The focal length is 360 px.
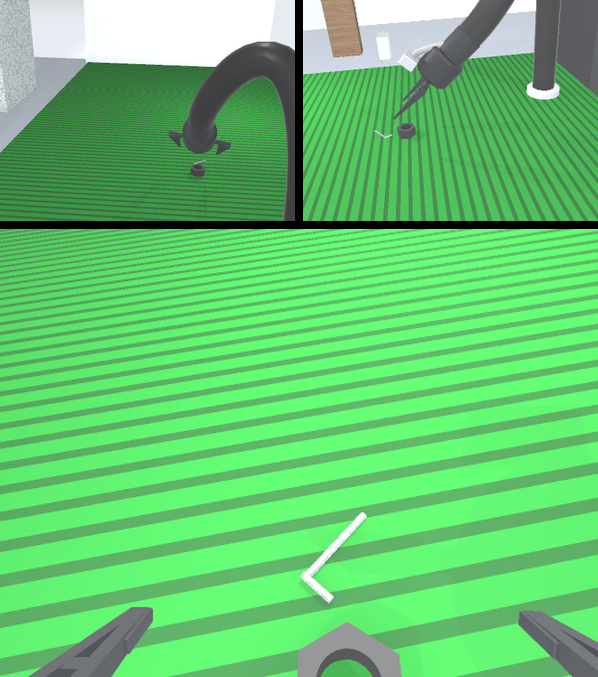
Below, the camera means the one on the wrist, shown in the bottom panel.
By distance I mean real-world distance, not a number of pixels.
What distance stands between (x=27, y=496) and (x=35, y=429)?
0.214ft

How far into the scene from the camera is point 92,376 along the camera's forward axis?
304mm

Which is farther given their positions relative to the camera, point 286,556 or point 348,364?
point 348,364

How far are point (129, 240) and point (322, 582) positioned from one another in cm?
56.3

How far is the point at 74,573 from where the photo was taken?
189 mm

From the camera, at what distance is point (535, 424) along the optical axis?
23.2 cm

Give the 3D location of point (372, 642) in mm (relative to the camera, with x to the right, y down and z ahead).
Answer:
(29, 74, 139)

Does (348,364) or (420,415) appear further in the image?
(348,364)

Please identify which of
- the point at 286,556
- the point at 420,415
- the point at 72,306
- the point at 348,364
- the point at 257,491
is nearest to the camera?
the point at 286,556

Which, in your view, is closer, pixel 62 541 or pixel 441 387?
pixel 62 541

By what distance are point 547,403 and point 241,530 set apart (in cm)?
22.0

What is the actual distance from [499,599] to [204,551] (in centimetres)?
14.6

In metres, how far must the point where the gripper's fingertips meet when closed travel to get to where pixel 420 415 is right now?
0.178

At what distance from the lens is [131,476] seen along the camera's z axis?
229 mm

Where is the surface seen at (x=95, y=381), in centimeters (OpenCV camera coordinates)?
(-17.0, -6.0, 29.9)

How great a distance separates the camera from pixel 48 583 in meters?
0.186

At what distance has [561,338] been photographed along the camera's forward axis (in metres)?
0.289

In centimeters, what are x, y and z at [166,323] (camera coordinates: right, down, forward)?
(-13.1, -12.7, 35.2)

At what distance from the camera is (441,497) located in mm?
202

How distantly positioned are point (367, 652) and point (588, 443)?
0.190 meters

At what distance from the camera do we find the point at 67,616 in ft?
0.573

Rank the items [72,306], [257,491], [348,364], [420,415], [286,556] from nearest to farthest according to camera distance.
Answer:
[286,556]
[257,491]
[420,415]
[348,364]
[72,306]

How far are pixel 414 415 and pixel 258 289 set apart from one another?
0.239 metres

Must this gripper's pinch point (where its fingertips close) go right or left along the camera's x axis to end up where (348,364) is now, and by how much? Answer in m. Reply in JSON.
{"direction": "right", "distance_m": 0.030}

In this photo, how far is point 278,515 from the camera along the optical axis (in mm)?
202

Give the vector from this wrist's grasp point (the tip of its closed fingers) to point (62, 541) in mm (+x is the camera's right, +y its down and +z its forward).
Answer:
(-144, 5, 103)
